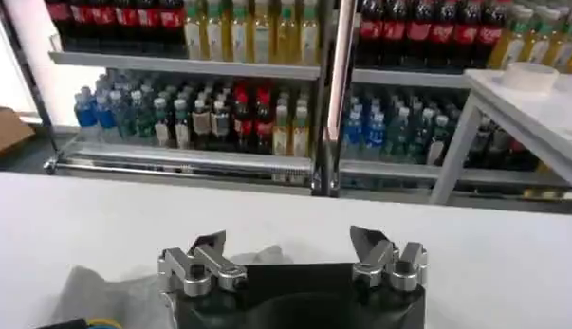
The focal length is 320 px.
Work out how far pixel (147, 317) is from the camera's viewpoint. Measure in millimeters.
Looks like 219 millimeters.
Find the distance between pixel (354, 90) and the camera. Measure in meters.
It's roughly 1.215 meters from the lens.
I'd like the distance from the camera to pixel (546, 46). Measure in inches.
36.8 inches.
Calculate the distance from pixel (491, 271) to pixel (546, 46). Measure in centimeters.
They're about 99.4 centimeters apart.
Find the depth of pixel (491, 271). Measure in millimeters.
Depth: 270 millimeters.
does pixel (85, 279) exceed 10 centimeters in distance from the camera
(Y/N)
Y.
